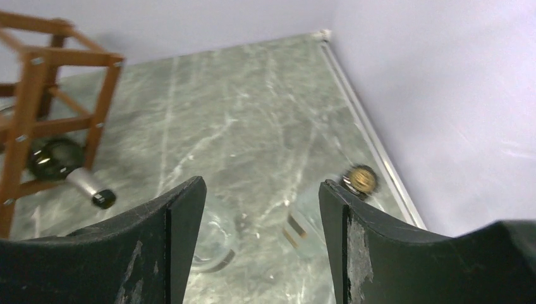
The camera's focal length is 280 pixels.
| sideways offset of the bottle near (54, 164) from fingertips | 30.9 centimetres left |
| the wine rack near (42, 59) fingertip range | 33.0 centimetres |
| axial distance tip to the bottle near (54, 164) | 15.4 centimetres |
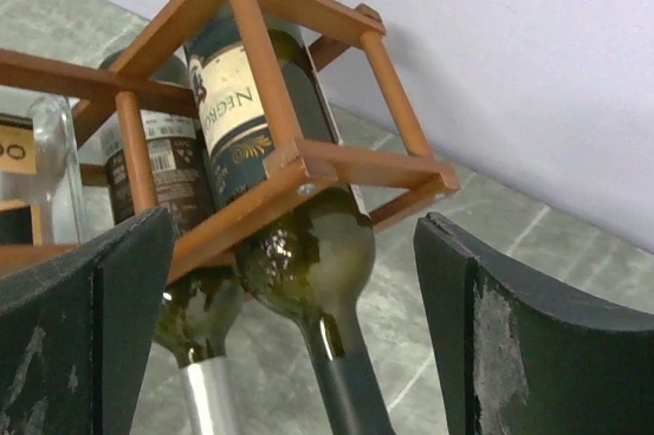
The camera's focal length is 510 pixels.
| sideways offset of the bottle near (306, 258) from fingertips | 0.2 centimetres right |
| axial distance tip to the bottle near (306, 258) | 4.3 centimetres |
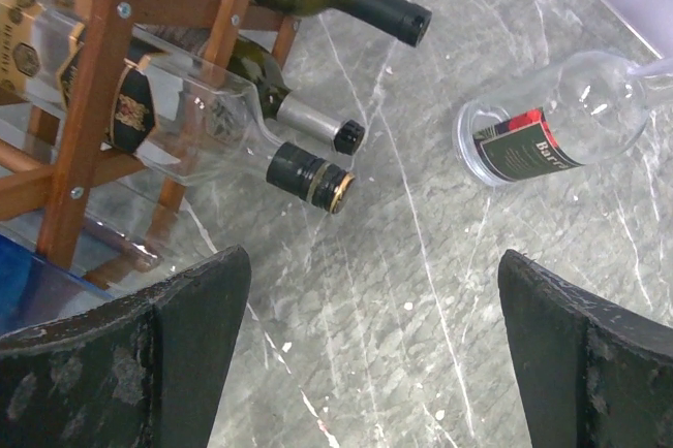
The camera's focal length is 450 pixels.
| sideways offset of the rack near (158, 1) from fingertips | 12.5 centimetres left |
| axial distance tip to the rack | 16.2 centimetres |
